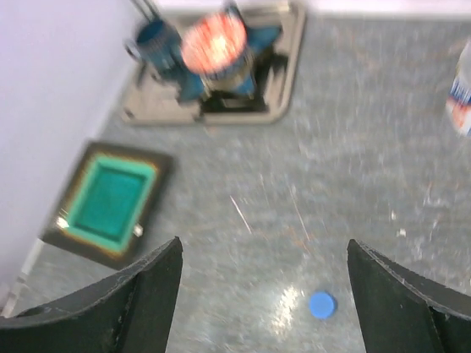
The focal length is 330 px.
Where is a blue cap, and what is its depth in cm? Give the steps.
Location: (322, 301)
Endpoints: (309, 305), (336, 305)
Apparent size = 336 - 309 = 27 px
Actual size ≈ 3.3 cm
Depth = focal length * actual size / apparent size = 330 * 3.3 / 27 = 40.3 cm
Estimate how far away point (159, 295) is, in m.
0.116
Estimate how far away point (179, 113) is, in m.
0.613
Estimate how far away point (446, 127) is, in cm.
45.0
